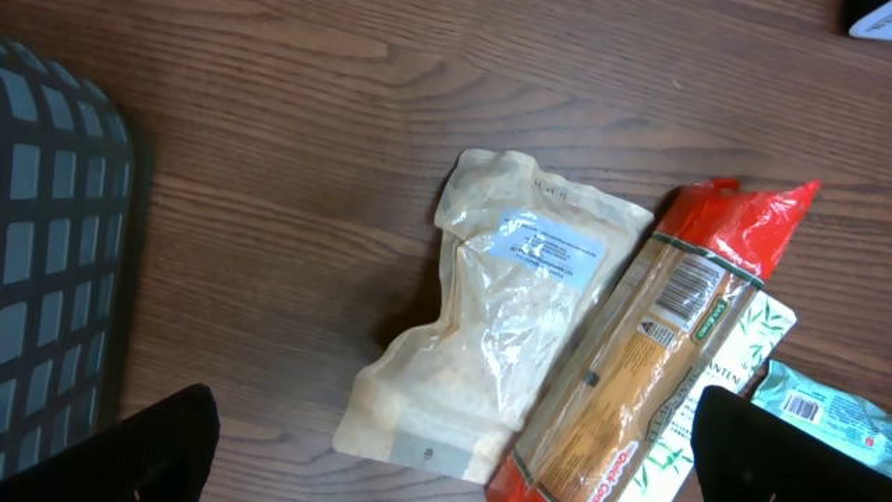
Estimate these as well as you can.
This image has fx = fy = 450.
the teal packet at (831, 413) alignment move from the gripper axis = right: 28.4 cm, down: 18.0 cm
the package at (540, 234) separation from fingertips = 20.2 cm
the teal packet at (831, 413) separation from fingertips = 37.9 cm
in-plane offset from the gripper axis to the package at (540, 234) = right: 5.8 cm, down: 4.2 cm
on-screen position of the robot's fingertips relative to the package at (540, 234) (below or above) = below
